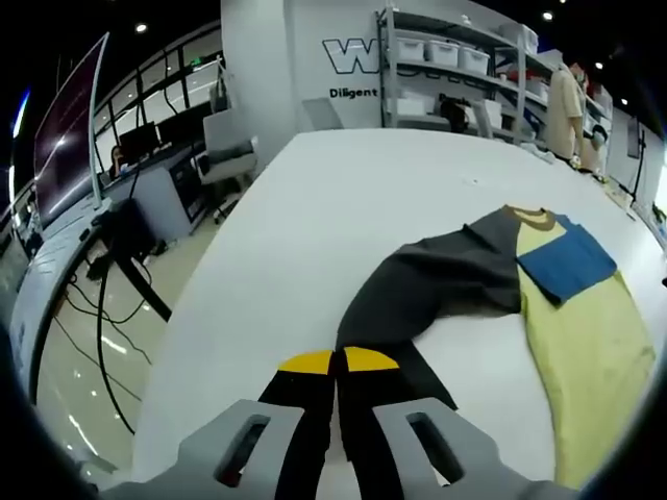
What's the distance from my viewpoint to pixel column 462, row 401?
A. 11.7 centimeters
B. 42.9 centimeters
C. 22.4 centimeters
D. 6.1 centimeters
A
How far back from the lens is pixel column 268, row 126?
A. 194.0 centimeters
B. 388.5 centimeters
A
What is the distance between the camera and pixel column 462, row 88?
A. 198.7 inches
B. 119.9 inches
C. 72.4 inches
C
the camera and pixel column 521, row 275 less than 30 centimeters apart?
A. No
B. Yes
B
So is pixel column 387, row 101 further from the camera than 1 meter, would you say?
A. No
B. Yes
B
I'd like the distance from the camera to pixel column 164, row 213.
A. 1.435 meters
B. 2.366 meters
A
